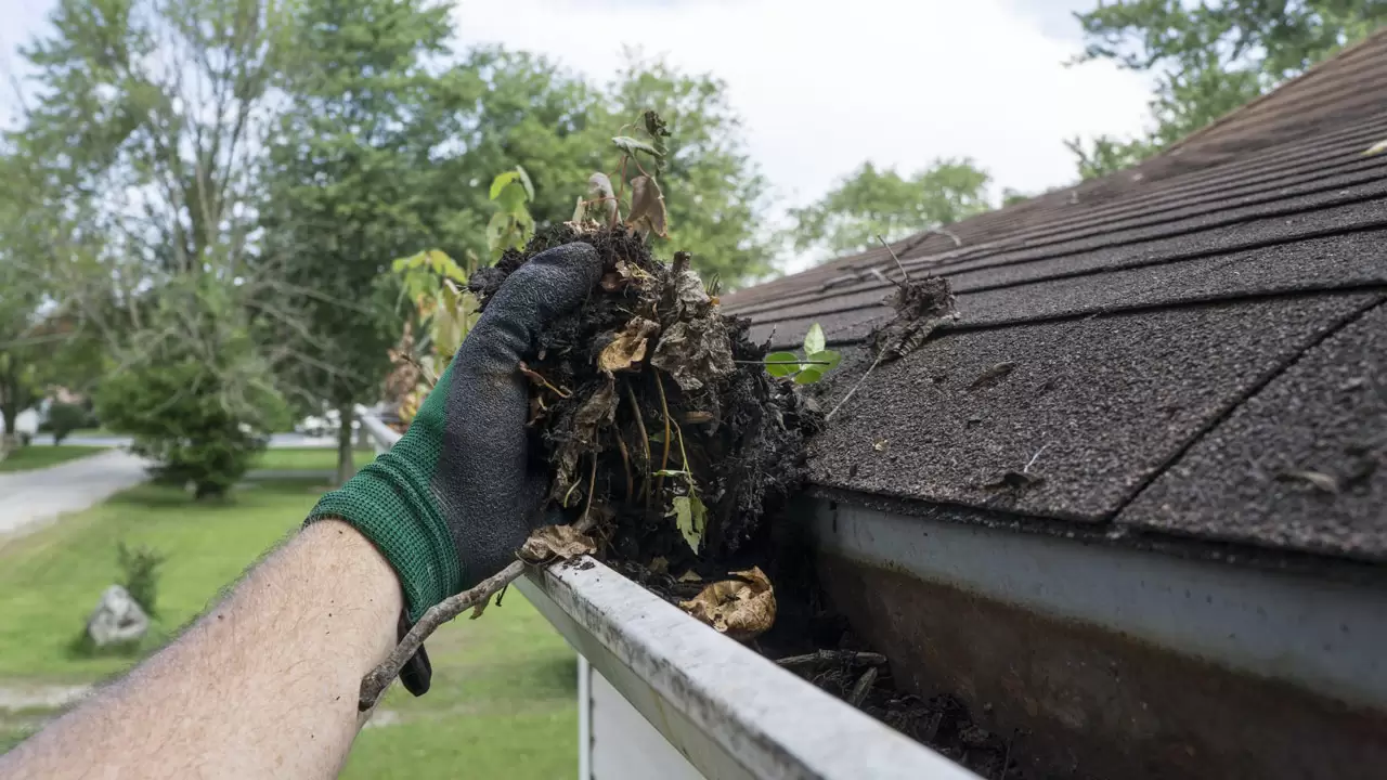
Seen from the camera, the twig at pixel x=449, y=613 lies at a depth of 40 cm.
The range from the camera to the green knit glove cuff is 42 cm.
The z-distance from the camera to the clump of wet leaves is 43 cm.
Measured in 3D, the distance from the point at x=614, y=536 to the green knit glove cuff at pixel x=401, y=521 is 9 cm.
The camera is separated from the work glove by 43 cm.
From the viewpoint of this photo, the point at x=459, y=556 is 44 cm away.
